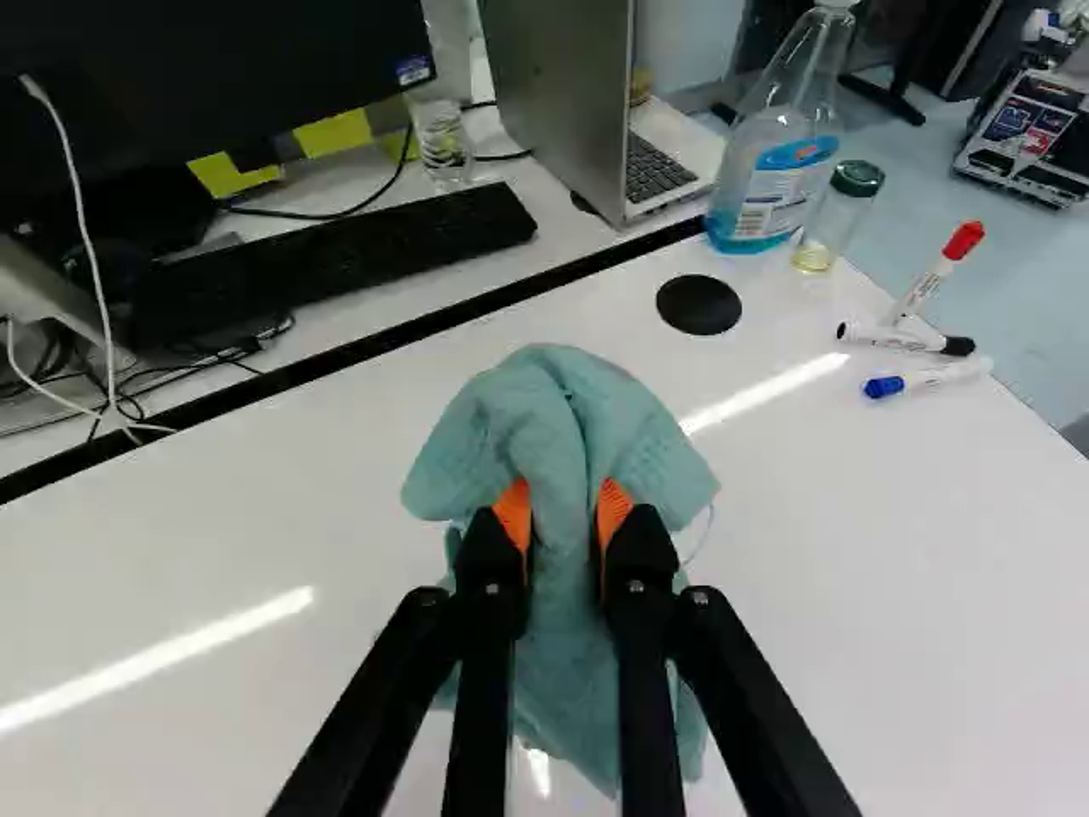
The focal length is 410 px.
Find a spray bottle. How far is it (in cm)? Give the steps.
Pixel: (775, 143)
Endpoints: (738, 115), (837, 146)
Size in the image = √((837 - 738)² + (146 - 115)²) = 104 px
True size ≈ 10.2 cm
Distance from the camera = focal length · true size / size in the image = 410 · 10.2 / 104 = 40.2 cm
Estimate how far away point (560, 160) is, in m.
0.521
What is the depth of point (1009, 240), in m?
1.635
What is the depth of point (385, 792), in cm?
9.6
